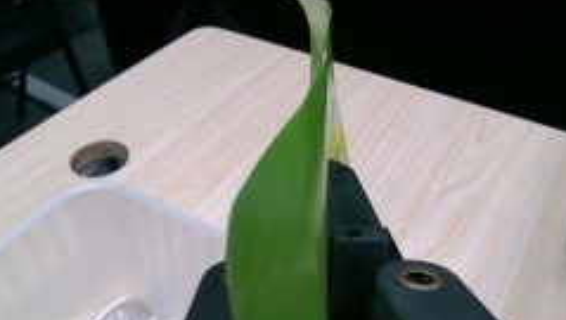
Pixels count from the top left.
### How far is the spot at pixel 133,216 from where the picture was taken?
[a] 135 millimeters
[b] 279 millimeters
[b]

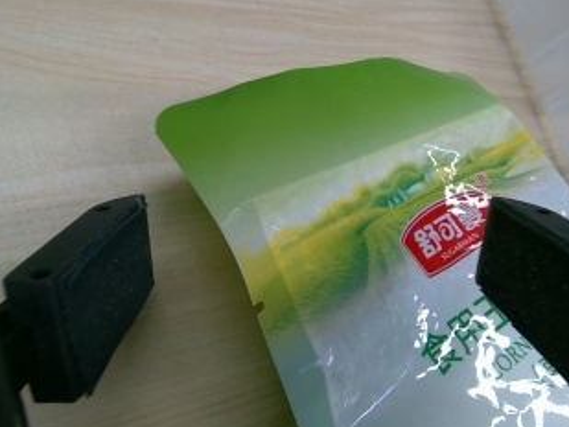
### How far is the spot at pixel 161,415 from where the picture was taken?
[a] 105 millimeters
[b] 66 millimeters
[a]

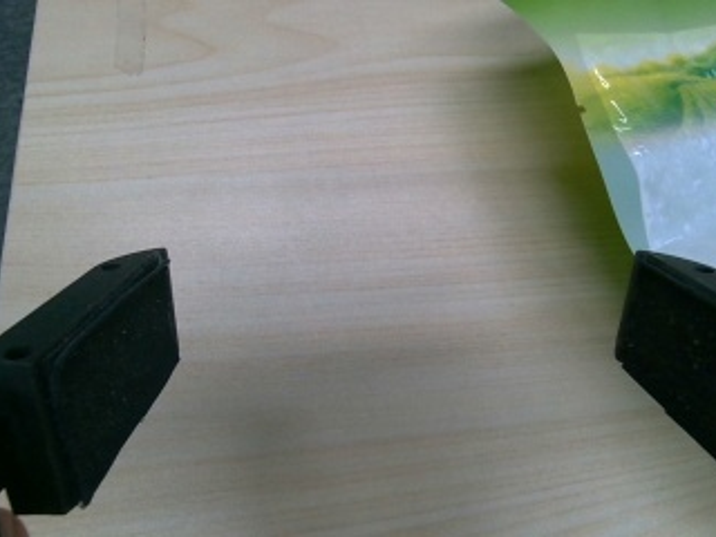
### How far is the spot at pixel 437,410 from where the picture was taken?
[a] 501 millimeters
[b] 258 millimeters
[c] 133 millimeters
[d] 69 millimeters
[c]

